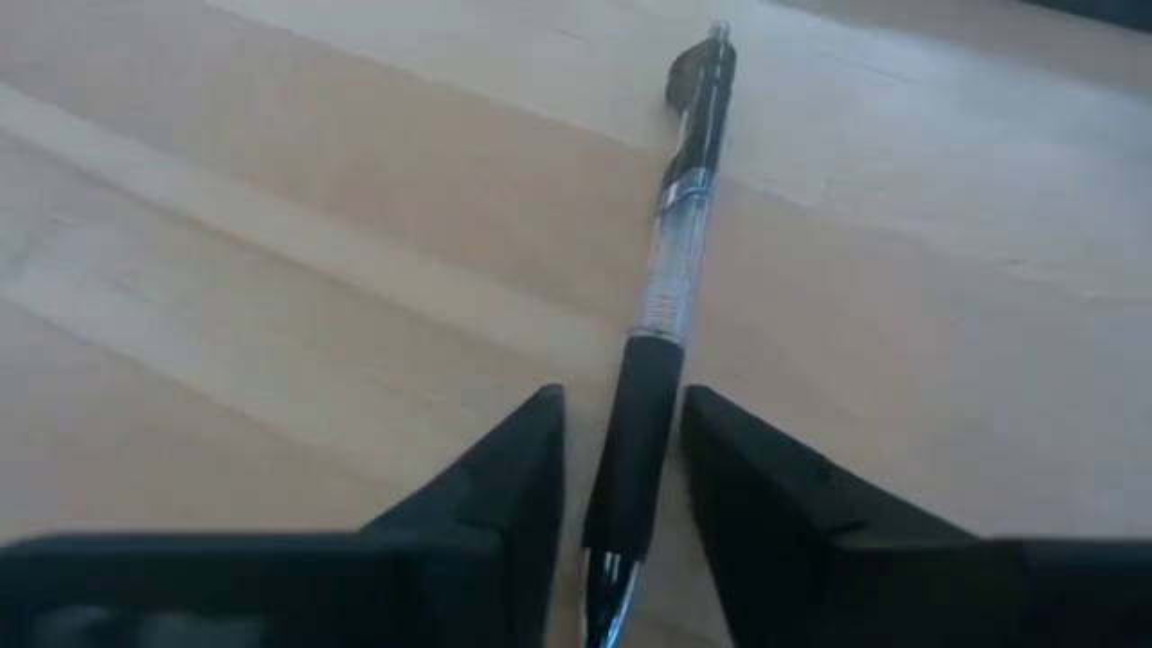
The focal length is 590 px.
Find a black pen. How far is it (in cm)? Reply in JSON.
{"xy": [697, 90], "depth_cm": 13.6}
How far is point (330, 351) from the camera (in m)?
0.11
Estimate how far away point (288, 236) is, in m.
0.12
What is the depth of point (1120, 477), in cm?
10.6
